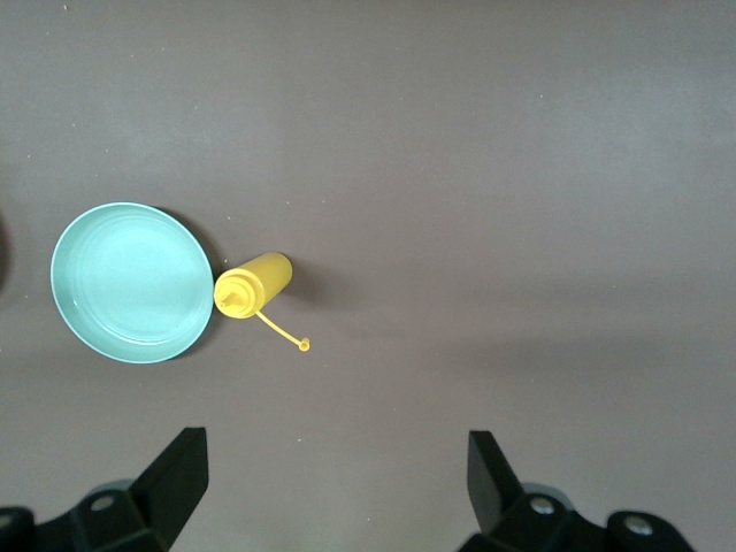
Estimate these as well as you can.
What is the lateral distance, with direction, from the gripper tips to the yellow squeeze bottle at pixel (244, 290) (centimeters)? -> left: 10.1 cm
Along the approach vector, what's the offset from the TCP to the yellow squeeze bottle at pixel (244, 290) (centimeters)? -> ~24.4 cm
